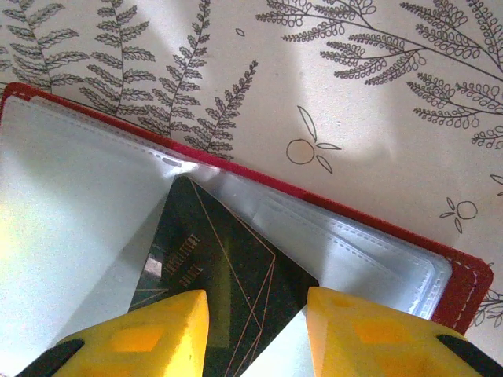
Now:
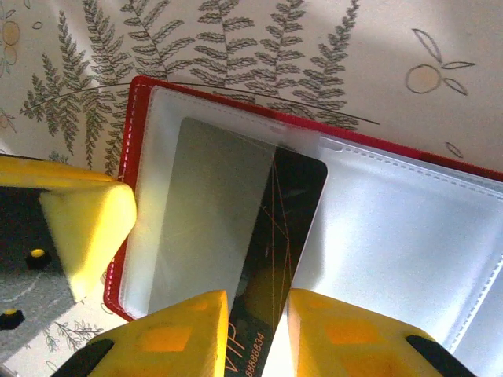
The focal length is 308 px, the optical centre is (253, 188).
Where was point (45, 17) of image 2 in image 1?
out of view
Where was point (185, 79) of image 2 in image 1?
[72, 96]
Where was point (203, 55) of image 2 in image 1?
[96, 76]
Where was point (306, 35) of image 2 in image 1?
[204, 85]
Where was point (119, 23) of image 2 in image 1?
out of view
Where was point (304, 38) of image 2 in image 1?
[202, 87]
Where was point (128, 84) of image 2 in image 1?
[3, 84]
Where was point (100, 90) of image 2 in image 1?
out of view
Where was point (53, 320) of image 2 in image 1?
out of view
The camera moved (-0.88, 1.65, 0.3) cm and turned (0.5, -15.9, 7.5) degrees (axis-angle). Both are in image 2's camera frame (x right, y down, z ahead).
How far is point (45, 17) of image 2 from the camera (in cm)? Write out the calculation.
Match in image 1: out of view, so can't triangulate
Depth ≈ 13.6 cm
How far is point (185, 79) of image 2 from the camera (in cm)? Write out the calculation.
Match in image 1: (72, 96)
Lens distortion: small
Corrected for the turn = (72, 96) rotated by (-0.5, 15.9, -7.5) degrees = (165, 126)
Disparity in y = 126 − 79 = 47 px
Pixels from centre = 126 − 188 = -62 px
Depth = (focal length × move down − pixels from centre × move ahead) ÷ disparity = (308 × 1.65 − (-62) × 0.3) ÷ 47 = (508.2 − (-18.6)) ÷ 47 = 526.8 ÷ 47 = 11.2 cm
